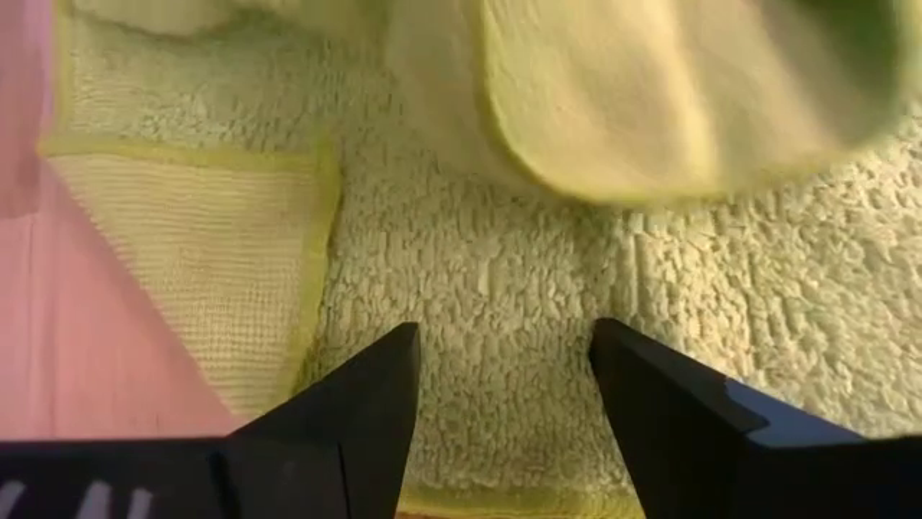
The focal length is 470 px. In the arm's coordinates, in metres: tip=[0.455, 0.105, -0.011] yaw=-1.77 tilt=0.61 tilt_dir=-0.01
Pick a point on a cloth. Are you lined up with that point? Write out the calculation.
Cloth: pixel (101, 376)
Spot straight below the gripper: (508, 341)
Error right in the image ≈ -0.099 m
Error up in the image ≈ -0.009 m
Image right, in the arm's axes = (cos(yaw), sin(yaw)) = (cos(-1.77), sin(-1.77)) = (-0.198, -0.980)
Image up, in the arm's axes = (-sin(yaw), cos(yaw)) = (0.980, -0.198)
Move = error right * image right + error up * image up = -0.099 * (-0.198, -0.980) + (-0.009) * (0.980, -0.198) = (0.011, 0.099) m
Target = tip + move = (0.455, 0.105) + (0.011, 0.099) = (0.466, 0.204) m
Length of the move = sqrt(0.011^2 + 0.099^2) = 0.100 m
Lined up (within 0.02 m)? 0.100 >= 0.02, so no
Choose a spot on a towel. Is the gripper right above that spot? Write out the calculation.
Towel: pixel (209, 206)
Spot straight below the gripper: (508, 341)
Error right in the image ≈ -0.075 m
Error up in the image ≈ 0.034 m
Image right, in the arm's axes = (cos(yaw), sin(yaw)) = (cos(-1.77), sin(-1.77)) = (-0.198, -0.980)
Image up, in the arm's axes = (-sin(yaw), cos(yaw)) = (0.980, -0.198)
Move = error right * image right + error up * image up = -0.075 * (-0.198, -0.980) + 0.034 * (0.980, -0.198) = (0.048, 0.067) m
Target = tip + move = (0.455, 0.105) + (0.048, 0.067) = (0.503, 0.172) m
Length of the move = sqrt(0.048^2 + 0.067^2) = 0.082 m
Lined up (within 0.02 m)? 0.082 >= 0.02, so no
